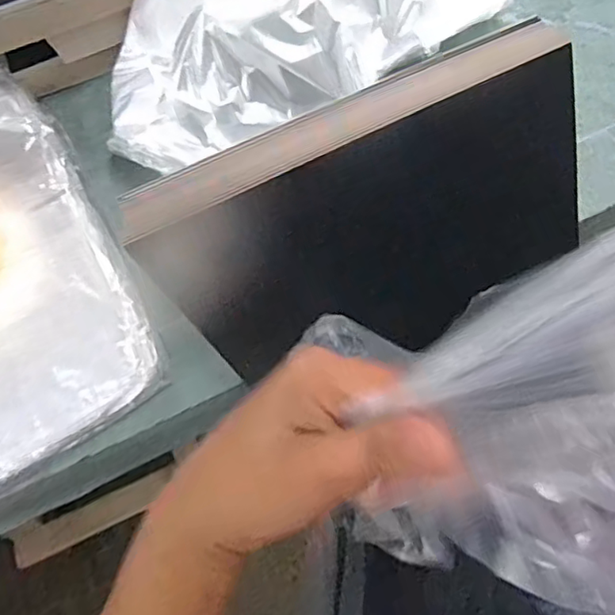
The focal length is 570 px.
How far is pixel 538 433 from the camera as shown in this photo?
0.184 meters

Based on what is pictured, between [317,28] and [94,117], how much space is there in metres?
0.252

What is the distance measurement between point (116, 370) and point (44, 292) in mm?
88

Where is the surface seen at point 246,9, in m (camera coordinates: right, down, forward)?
(-0.043, -0.216, 0.389)

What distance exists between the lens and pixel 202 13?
0.396 metres

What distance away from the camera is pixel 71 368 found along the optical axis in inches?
18.10

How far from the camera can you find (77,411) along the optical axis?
45.6 cm

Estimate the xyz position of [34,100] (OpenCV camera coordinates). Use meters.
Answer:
(-0.238, -0.191, 0.532)

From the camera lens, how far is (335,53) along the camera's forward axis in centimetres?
40.9

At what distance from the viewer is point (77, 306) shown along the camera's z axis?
46.7cm

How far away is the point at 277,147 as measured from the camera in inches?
11.52

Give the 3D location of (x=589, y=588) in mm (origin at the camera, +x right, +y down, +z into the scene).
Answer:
(86, 81, 178)

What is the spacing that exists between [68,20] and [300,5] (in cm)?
21.5

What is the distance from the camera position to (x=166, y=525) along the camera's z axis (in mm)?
259

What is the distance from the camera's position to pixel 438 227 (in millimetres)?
341

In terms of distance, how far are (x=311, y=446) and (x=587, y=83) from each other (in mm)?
404
